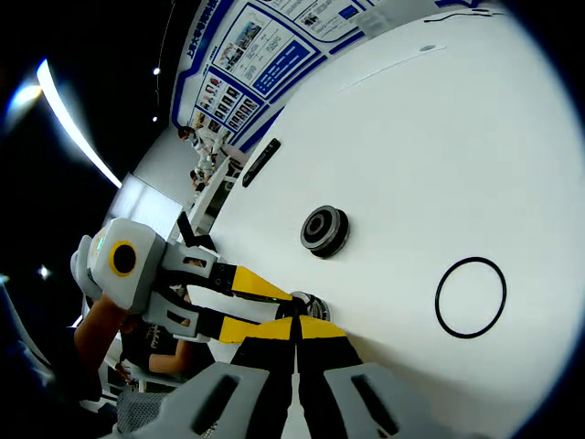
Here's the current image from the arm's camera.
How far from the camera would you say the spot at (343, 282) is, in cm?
13.7 cm.
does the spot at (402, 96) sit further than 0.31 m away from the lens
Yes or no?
No.
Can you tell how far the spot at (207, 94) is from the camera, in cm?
226.8 cm.
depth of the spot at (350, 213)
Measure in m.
0.167 m.
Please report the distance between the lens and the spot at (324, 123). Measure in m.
0.325 m.
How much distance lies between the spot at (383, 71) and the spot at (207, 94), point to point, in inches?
121.4 in.
